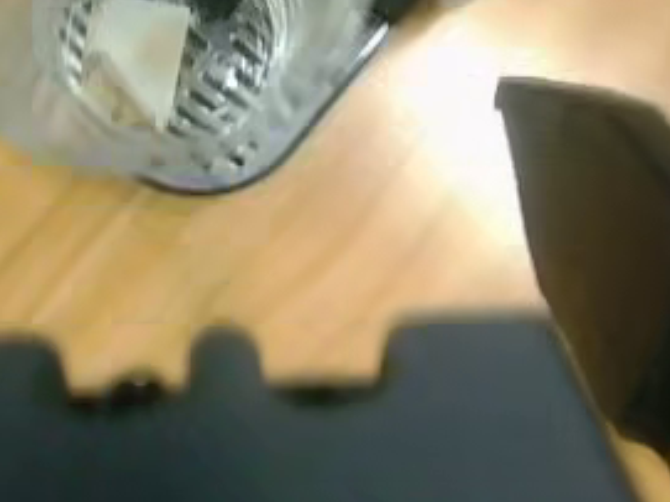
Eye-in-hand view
What's the range from the camera to point (552, 265) in cm? Round it. Just the number. 11
How far does point (639, 169) lie from the point of view of this shot in cm? Round it. Just the number. 9
what depth is point (107, 357) at
Answer in cm. Round it. Just the number. 21
What depth does the camera see point (265, 48) at in cm? Round it. Just the number. 19
